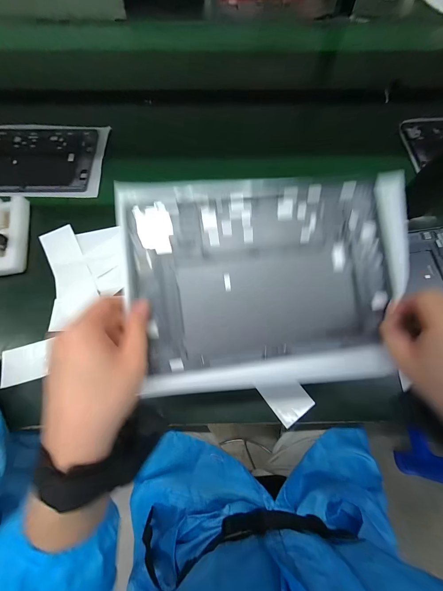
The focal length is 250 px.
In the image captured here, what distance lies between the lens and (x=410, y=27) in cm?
80.9

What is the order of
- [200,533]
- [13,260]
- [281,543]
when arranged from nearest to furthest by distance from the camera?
[281,543]
[200,533]
[13,260]

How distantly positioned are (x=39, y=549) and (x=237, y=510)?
0.28m

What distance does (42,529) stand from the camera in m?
0.19

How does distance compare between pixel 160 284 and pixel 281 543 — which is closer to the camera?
pixel 160 284

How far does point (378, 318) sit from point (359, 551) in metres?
0.23

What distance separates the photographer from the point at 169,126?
0.72 m

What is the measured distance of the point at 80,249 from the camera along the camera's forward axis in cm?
45.5

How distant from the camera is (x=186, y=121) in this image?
28.25 inches

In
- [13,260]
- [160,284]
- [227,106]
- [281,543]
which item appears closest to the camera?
[160,284]

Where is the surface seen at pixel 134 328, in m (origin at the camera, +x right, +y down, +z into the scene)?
(-0.073, 0.028, 0.213)

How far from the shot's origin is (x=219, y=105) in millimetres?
705

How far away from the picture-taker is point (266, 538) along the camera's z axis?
30.0 centimetres

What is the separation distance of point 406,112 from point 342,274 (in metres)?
0.72

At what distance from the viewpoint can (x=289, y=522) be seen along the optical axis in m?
0.35

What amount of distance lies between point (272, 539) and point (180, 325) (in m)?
0.28

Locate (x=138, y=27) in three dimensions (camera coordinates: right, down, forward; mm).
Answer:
(-248, -806, 755)

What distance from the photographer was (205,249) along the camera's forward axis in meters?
0.25

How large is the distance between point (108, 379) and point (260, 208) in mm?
207

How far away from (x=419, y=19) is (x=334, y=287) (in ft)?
3.71

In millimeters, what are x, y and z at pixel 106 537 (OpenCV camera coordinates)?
(-103, 217, 225)

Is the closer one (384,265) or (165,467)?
(384,265)

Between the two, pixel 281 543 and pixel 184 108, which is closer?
pixel 281 543
